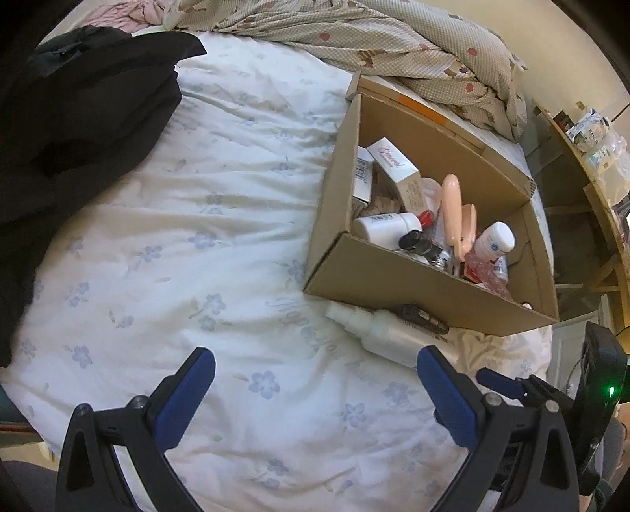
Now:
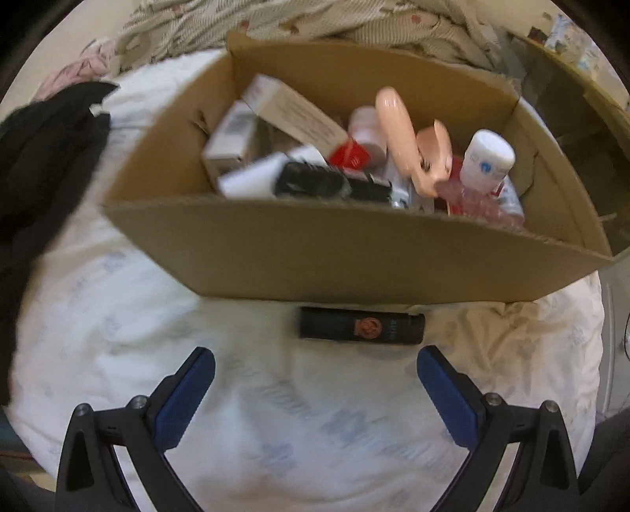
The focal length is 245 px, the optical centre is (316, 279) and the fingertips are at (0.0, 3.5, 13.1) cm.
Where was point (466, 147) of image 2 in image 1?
[484, 228]
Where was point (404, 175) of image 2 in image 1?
[449, 242]
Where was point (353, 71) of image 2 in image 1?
[435, 152]
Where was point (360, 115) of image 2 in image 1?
[426, 183]
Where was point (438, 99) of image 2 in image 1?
[476, 185]
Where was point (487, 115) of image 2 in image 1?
[504, 204]
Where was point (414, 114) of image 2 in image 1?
[462, 197]
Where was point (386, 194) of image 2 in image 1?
[438, 253]
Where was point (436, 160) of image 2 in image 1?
[467, 235]
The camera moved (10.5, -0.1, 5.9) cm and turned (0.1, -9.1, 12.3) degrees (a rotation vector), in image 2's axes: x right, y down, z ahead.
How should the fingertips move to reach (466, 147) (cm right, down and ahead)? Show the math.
Match in image 1: (484, 228)
Lens distortion: too large to triangulate
Depth: about 19.0 cm
Right of the camera: about 15.5 cm
Down from the camera: about -13.6 cm
From the fingertips = (right, down, depth) - fingertips = (15.5, -13.6, 19.0) - (0.0, 3.5, 13.1) = (15.5, -17.1, 5.9) cm
Between the fingers? no
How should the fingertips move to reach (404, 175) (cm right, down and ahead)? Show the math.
Match in image 1: (449, 242)
Lens distortion: too large to triangulate
Depth: about 14.4 cm
Right of the camera: about 5.9 cm
Down from the camera: about -7.0 cm
From the fingertips = (right, down, depth) - fingertips = (5.9, -7.0, 14.4) - (0.0, 3.5, 13.1) = (5.9, -10.5, 1.3) cm
Between the fingers? no
